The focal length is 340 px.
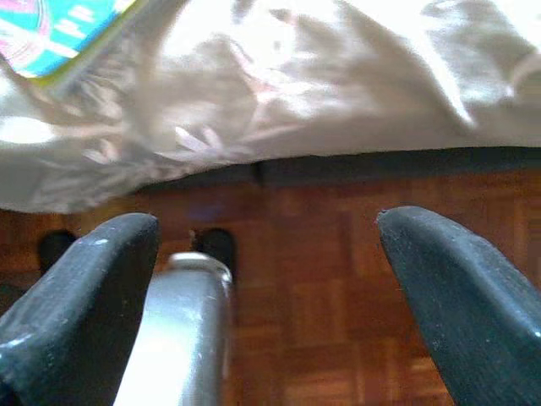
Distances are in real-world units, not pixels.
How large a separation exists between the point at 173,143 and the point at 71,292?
217 mm

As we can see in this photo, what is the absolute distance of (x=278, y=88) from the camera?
0.788 feet

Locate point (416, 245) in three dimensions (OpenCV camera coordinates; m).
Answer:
(0.036, 0.011, 0.083)

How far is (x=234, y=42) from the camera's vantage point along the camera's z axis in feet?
0.717

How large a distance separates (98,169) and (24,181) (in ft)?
0.198

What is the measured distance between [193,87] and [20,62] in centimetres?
9.8

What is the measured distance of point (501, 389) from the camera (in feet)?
0.196

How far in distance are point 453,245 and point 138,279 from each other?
0.241 feet

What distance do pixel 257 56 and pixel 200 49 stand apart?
0.037 m

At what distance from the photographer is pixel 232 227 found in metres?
0.721

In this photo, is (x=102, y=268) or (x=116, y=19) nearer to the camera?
(x=102, y=268)

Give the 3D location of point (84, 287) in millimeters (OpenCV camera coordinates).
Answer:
(-34, 16, 62)

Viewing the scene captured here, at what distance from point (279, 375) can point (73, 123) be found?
2.342ft

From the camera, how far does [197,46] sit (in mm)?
216

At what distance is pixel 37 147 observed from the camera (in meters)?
0.245

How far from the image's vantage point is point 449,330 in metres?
0.072

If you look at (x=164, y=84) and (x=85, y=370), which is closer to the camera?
(x=85, y=370)

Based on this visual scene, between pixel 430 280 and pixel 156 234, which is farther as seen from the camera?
pixel 156 234

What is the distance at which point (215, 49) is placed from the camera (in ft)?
0.718

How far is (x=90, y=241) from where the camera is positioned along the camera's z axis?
7.3 cm

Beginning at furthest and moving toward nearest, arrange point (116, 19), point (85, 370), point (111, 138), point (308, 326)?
point (308, 326)
point (111, 138)
point (116, 19)
point (85, 370)

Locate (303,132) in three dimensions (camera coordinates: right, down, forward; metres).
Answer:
(0.027, -0.056, 0.274)

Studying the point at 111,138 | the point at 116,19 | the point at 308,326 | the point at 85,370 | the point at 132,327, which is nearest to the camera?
the point at 85,370
